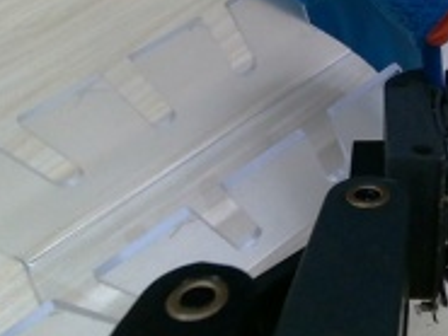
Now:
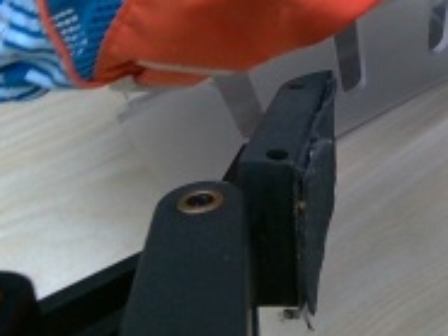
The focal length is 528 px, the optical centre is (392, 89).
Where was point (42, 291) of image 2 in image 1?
out of view
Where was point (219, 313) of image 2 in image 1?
on the gripper
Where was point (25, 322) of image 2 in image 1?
on the gripper
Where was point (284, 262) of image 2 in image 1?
on the gripper
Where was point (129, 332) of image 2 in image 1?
on the gripper
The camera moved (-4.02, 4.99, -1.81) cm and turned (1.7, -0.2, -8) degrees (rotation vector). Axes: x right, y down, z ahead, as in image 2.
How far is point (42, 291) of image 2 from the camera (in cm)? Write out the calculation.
Match in image 1: out of view, so can't triangulate
Estimated depth ≈ 17.5 cm
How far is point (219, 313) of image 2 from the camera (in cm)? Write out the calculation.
Match in image 1: it moves with the camera, so can't triangulate
Estimated depth ≈ 5.2 cm
